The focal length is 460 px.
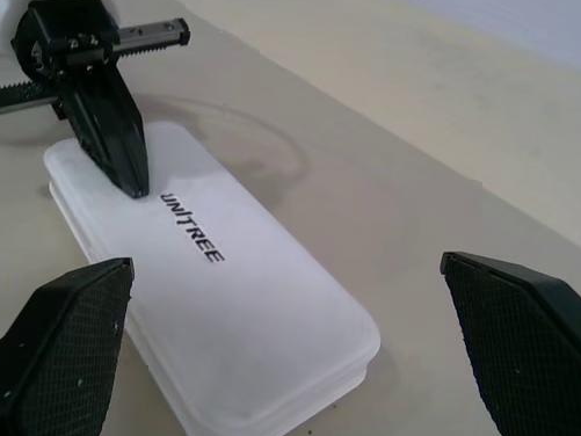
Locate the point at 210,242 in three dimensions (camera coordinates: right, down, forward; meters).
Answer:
(-0.038, 0.012, 0.216)

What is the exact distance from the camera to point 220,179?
256mm

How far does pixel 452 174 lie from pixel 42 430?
34.0 centimetres

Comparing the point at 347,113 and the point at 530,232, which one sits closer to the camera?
the point at 530,232

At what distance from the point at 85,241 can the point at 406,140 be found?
268 millimetres

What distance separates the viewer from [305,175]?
1.020 ft

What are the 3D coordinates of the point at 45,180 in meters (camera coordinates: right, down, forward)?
(-0.145, -0.023, 0.261)

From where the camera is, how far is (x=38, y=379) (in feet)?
0.19

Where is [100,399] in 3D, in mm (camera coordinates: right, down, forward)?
(-34, 32, 77)

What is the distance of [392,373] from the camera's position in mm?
198

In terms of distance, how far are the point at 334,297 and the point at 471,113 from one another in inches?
12.62

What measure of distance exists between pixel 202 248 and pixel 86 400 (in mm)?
143

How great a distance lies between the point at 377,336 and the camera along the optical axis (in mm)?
196

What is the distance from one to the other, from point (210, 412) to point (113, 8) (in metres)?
0.20

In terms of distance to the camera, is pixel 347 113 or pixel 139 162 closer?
pixel 139 162

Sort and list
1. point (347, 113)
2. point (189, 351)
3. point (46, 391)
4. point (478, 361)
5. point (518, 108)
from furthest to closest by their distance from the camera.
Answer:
point (518, 108) > point (347, 113) > point (189, 351) > point (478, 361) > point (46, 391)

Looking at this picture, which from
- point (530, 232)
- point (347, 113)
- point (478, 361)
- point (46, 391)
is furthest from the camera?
point (347, 113)

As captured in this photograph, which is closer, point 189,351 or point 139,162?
point 189,351

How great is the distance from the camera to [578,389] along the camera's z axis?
0.07m

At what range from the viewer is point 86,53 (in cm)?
22.0

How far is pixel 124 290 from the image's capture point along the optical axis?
96mm

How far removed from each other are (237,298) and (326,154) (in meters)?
0.17

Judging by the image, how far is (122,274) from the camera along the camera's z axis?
9.5 centimetres
